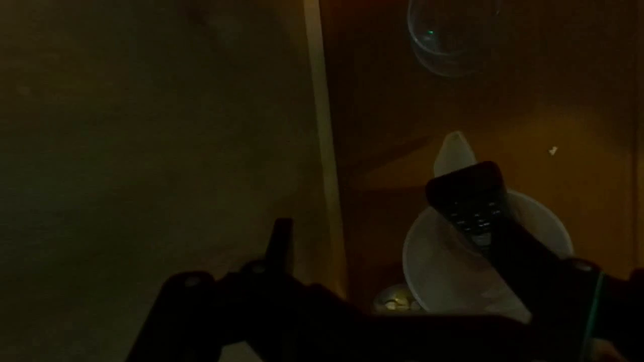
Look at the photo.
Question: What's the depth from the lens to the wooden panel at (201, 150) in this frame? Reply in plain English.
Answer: The depth is 27.0 cm.

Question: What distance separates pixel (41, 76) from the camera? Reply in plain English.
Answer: Maybe 18.1 cm.

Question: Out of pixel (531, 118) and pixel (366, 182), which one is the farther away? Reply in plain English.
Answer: Pixel (366, 182) is deeper.

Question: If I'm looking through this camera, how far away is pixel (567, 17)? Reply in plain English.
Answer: Looks like 35.6 cm.

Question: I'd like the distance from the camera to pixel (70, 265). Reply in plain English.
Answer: About 19.1 cm.

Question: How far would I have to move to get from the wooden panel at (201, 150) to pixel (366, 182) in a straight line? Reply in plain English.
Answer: I'd say 24.4 cm.

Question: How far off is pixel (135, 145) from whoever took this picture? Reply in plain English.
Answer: That's 22.4 cm.

